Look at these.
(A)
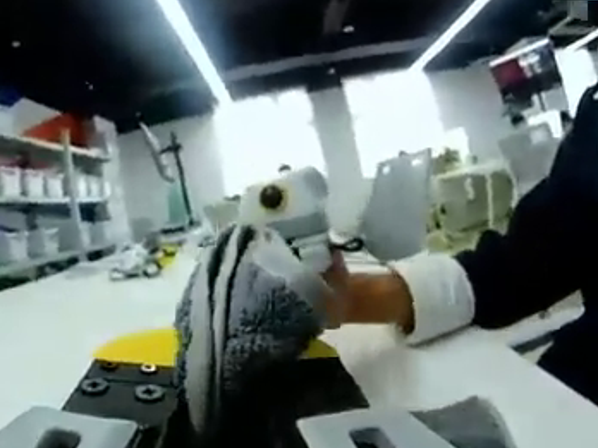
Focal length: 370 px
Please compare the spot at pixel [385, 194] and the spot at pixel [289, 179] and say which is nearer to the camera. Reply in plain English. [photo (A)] In the depth comparison of the spot at pixel [385, 194] and the spot at pixel [289, 179], the closer one is the spot at pixel [289, 179].
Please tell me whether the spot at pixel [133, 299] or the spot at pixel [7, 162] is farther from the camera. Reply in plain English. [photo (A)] Of the spot at pixel [133, 299] and the spot at pixel [7, 162], the more distant from the viewpoint is the spot at pixel [7, 162].
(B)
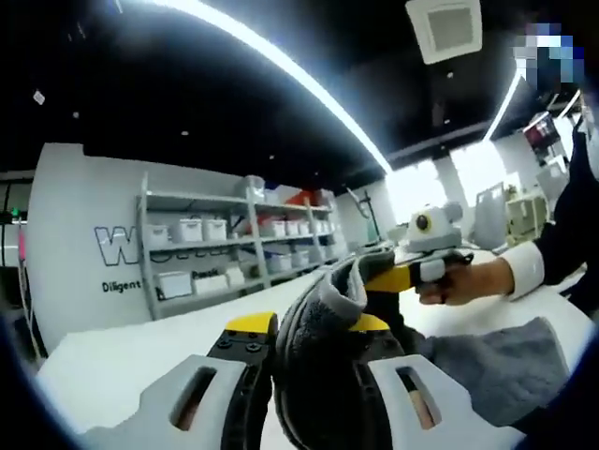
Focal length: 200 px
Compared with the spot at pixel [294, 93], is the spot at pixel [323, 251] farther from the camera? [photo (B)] yep
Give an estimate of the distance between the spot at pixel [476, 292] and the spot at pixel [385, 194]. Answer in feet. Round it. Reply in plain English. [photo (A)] The distance of the spot at pixel [476, 292] from the spot at pixel [385, 194] is about 4 ft.
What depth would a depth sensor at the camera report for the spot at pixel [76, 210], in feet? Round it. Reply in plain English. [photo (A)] The camera sees the spot at pixel [76, 210] at a depth of 10 ft.
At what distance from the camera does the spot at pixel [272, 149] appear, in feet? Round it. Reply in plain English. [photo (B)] The estimated depth of the spot at pixel [272, 149] from the camera is 11 ft.
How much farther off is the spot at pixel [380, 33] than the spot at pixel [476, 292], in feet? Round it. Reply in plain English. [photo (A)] From the viewpoint, the spot at pixel [380, 33] is farther than the spot at pixel [476, 292] by approximately 13 ft.
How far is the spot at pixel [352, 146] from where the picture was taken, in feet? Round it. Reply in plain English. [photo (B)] The scene depth at the spot at pixel [352, 146] is 13 ft.
